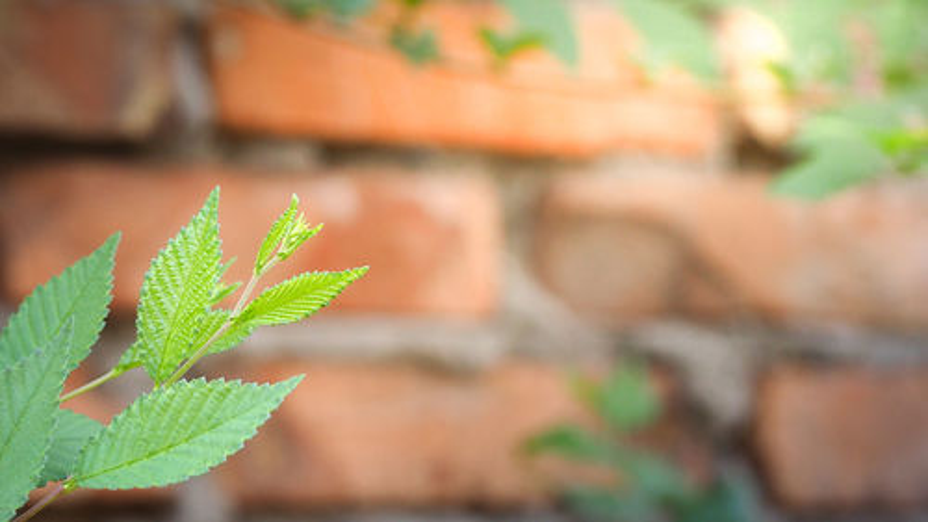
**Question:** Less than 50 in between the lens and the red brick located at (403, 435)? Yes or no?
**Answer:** yes

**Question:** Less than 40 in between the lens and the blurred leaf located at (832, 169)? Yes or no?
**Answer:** yes

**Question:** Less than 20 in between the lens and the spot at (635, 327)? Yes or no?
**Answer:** no

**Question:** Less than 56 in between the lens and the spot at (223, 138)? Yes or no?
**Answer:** yes

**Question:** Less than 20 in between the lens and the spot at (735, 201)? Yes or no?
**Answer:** no

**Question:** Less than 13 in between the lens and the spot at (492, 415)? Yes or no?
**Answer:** no

